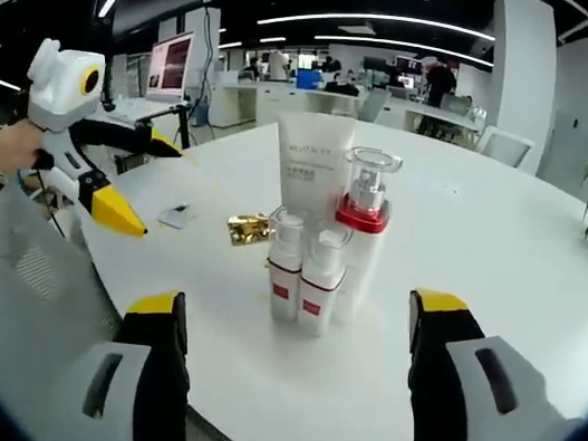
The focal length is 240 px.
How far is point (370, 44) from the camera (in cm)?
435.0
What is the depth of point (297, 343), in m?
0.188
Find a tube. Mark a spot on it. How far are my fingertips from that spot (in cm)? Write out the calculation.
Where the fingertips would meet: at (317, 287), depth ~ 12.8 cm
Tube: at (315, 140), depth ~ 16.7 cm
Ahead = object depth - fingertip depth = 16.7 - 12.8 = 3.9 cm
Right of the fingertips ~ 0.1 cm
Down from the fingertips ~ -9.1 cm
Distance = sqrt(ahead**2 + right**2 + down**2) = sqrt(3.9**2 + 0.1**2 + (-9.1)**2) = 9.9 cm
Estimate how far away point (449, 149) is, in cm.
80.6
